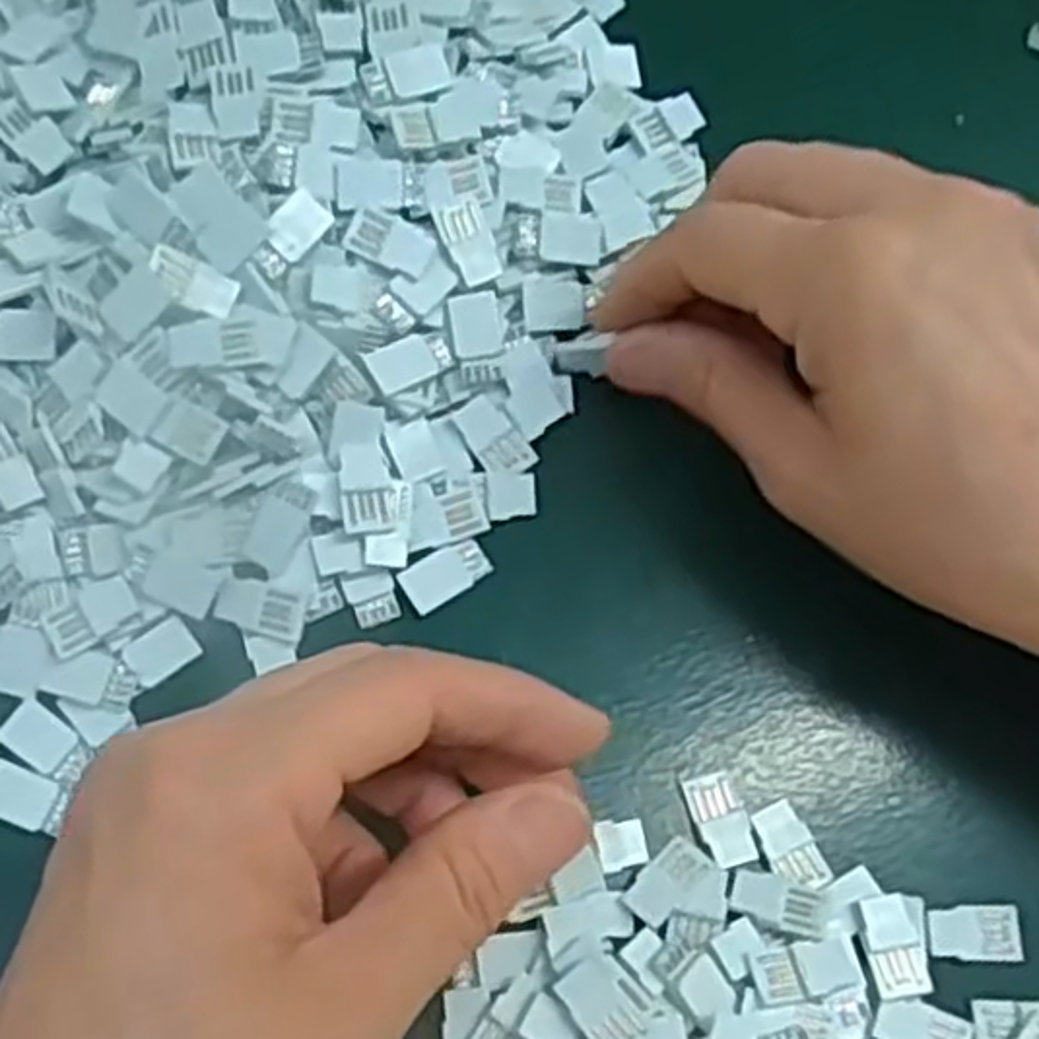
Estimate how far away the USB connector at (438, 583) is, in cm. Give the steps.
Edges: (406, 597), (482, 550)
Physical span ≈ 2.1 cm
Apparent span = √((482 − 406)² + (597 − 550)²) = 89 px
Focal length ≈ 1280 px
Distance from the camera = focal length × physical span ÷ apparent span = 1280 × 2.1 ÷ 89 = 30.2 cm
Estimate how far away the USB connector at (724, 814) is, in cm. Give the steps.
Edges: (701, 775), (741, 866)
Physical span ≈ 2.2 cm
Apparent span = √((741 − 701)² + (866 − 775)²) = 99 px
Distance from the camera = focal length × physical span ÷ apparent span = 1280 × 2.2 ÷ 99 = 28.4 cm
